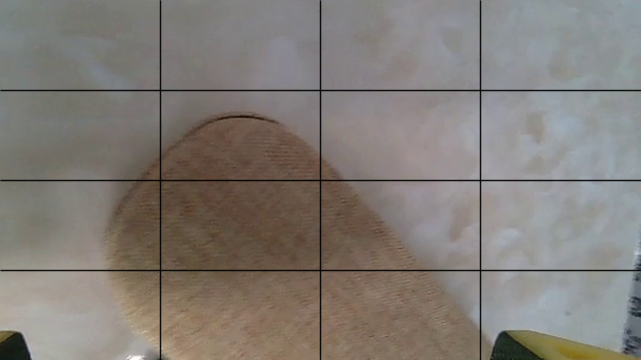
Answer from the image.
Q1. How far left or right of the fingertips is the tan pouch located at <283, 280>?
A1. right: 0.007 metres

